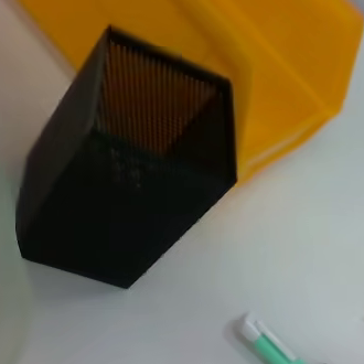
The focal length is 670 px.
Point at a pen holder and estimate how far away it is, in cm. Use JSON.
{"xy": [127, 181], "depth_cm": 31.0}
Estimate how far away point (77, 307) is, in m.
0.365
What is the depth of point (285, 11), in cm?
48.0
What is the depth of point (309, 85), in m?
0.488
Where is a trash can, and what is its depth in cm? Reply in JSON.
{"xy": [193, 4], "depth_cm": 37.2}
